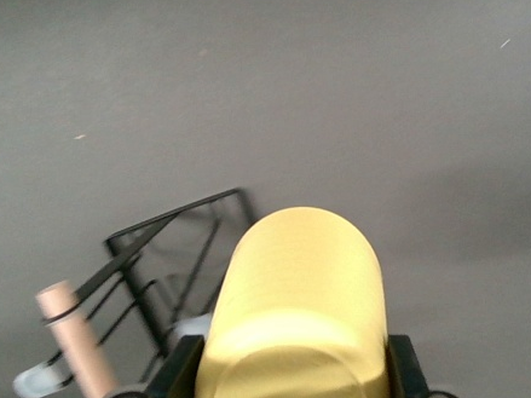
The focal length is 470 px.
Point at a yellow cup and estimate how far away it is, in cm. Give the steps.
Pixel: (293, 384)
Edge pixels: (205, 347), (385, 347)
Size in the image = 385 - 205 = 180 px
Actual size ≈ 5.5 cm
Distance = focal length · actual size / size in the image = 470 · 5.5 / 180 = 14.4 cm
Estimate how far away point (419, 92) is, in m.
0.377
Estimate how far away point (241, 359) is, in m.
0.134
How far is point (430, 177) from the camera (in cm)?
39.4
